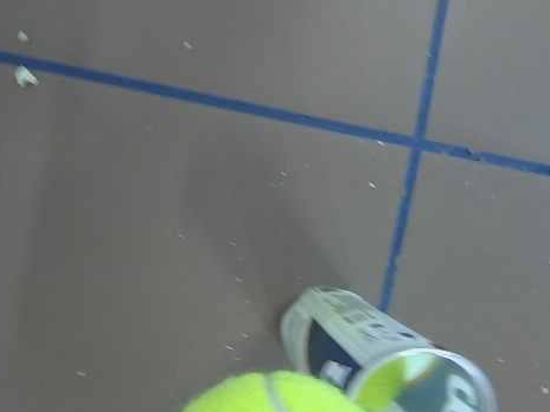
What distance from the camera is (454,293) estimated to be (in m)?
0.503

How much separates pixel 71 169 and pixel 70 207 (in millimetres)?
32

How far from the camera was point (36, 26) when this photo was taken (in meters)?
0.445

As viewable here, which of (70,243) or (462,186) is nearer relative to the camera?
(70,243)

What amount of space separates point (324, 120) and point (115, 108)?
18.0cm

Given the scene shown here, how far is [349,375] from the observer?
0.301m

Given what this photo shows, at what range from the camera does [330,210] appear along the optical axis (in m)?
0.485

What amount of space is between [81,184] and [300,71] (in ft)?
0.693

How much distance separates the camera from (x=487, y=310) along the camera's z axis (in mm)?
508

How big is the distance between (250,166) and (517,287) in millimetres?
263

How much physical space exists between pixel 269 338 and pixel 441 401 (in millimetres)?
180

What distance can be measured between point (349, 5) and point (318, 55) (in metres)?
0.052

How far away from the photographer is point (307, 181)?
481 millimetres

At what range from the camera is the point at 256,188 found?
1.559 ft

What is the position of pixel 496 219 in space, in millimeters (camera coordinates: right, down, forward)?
(197, 12, 507)

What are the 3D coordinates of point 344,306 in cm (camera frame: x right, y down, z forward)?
(4.8, 7.0, 38.9)

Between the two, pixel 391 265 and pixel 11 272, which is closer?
pixel 11 272

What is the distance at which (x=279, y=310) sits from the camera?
18.93 inches

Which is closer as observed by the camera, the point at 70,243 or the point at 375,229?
the point at 70,243

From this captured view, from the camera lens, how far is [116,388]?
1.518 feet

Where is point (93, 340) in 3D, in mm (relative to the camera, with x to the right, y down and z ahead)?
(-154, 114, 458)
